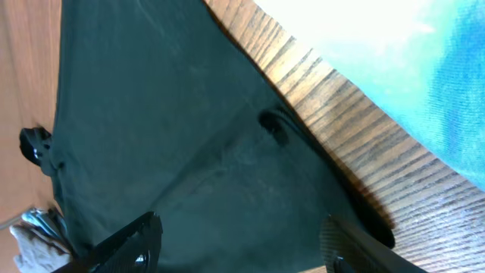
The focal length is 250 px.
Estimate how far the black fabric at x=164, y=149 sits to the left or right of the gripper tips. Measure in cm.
7.4 cm to the left.
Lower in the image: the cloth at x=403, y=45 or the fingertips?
The fingertips.
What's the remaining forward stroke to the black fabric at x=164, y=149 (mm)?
Roughly 138 mm.
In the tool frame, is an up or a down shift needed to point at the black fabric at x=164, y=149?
Down.
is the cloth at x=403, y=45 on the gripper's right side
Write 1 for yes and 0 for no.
1
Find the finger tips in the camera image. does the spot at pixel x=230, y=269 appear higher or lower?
Lower.
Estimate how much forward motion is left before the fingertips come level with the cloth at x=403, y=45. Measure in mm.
Roughly 19 mm.
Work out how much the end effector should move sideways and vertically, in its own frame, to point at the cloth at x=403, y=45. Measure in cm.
5.7 cm to the right, then 6.4 cm up.
